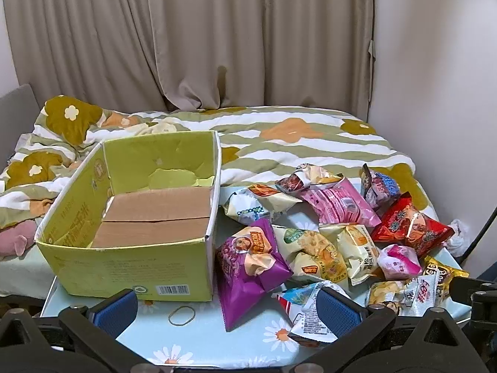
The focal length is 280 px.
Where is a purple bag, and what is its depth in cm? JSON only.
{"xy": [253, 268], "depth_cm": 33.9}
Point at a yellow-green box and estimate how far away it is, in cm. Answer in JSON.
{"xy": [176, 159], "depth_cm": 55.1}
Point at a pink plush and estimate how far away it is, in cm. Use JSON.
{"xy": [9, 241], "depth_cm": 71.9}
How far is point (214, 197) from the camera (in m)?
0.357
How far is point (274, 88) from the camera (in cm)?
147.8
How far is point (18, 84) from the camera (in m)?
1.211
